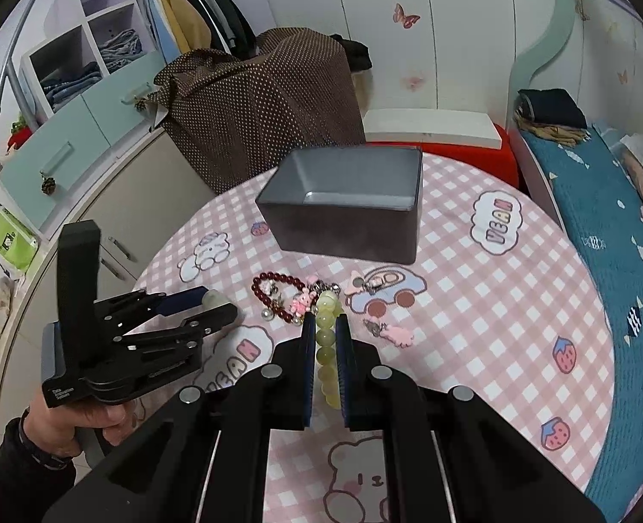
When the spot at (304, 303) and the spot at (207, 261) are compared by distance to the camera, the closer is the spot at (304, 303).
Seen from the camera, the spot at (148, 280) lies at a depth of 31.2 centimeters.
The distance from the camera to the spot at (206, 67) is 68.3 centimeters.
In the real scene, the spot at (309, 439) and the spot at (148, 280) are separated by 29.5 centimeters, point to point.
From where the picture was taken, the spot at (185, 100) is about 63.8 centimeters away.
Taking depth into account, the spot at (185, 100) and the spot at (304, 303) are 79.8 centimeters apart.
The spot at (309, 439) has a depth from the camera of 16.2 centimeters.
